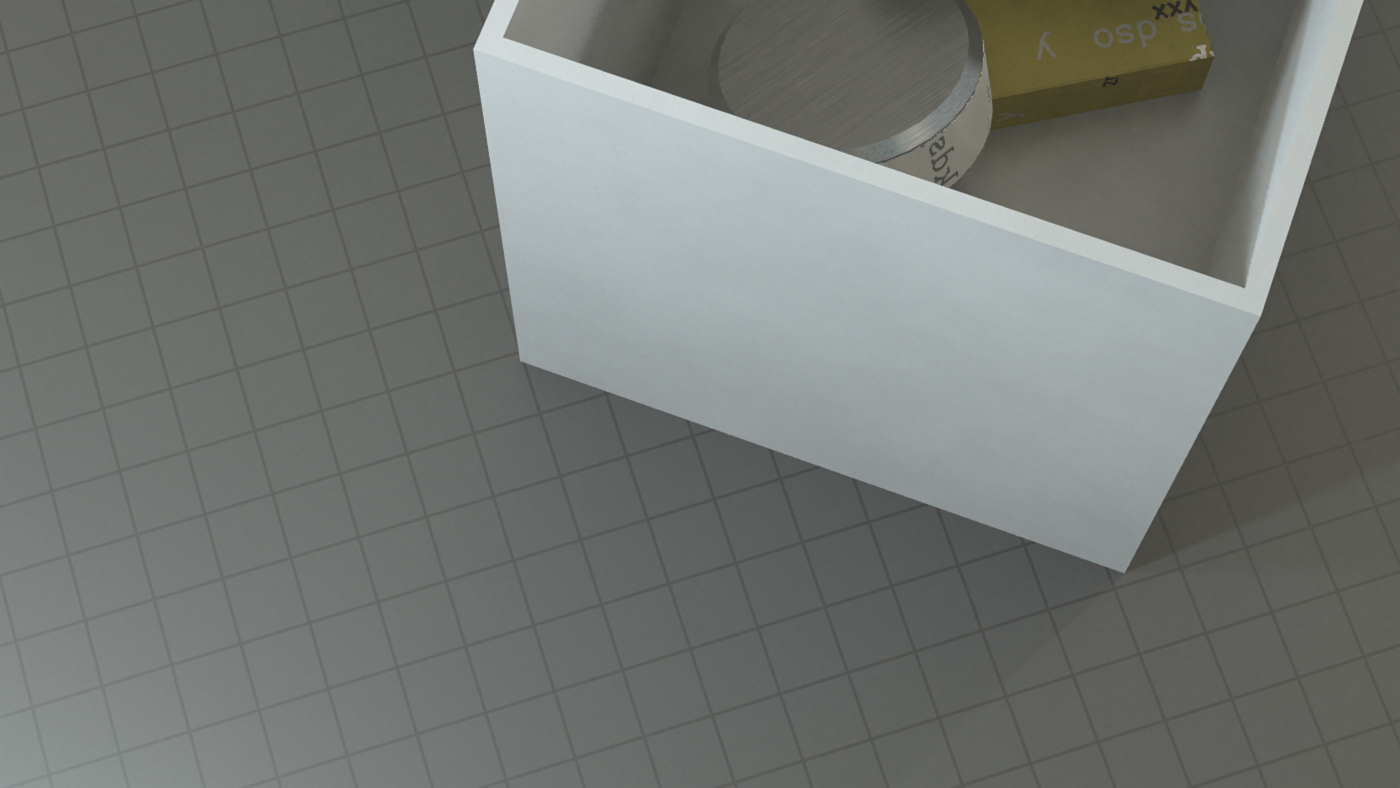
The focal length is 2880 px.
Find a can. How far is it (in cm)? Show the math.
Location: (862, 79)
Endpoints: (732, 18), (991, 106)
Size in pixels = √((991 − 732)² + (106 − 18)²) = 274 px
True size ≈ 8.5 cm
Depth = focal length × true size / size in pixels = 2880 × 8.5 / 274 = 89.3 cm
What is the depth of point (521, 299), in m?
0.855
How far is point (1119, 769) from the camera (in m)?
0.866
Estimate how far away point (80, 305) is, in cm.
91.3
